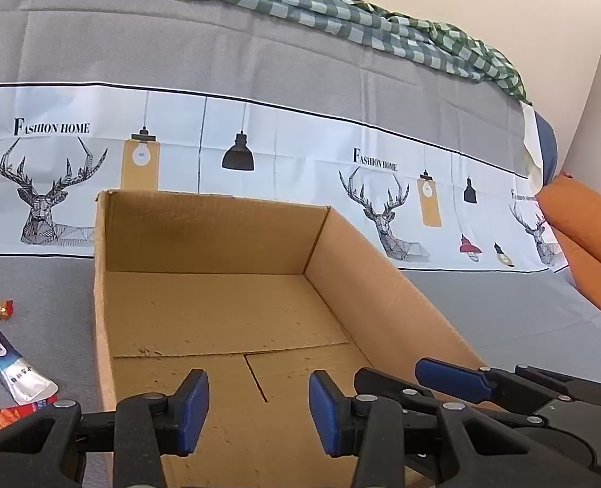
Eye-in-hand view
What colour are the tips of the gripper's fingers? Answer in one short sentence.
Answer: The fingertips are dark blue.
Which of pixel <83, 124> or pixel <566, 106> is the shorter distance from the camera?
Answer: pixel <83, 124>
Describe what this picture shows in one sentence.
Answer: A black gripper with coloured tips is in front of an empty, open cardboard container, with grey fabric and a white printed strip showing deer and lamps behind it.
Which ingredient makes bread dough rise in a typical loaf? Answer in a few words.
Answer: Yeast
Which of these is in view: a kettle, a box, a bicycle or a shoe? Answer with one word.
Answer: Box
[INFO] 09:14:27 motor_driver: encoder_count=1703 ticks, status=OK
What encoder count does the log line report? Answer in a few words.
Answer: 1703 ticks
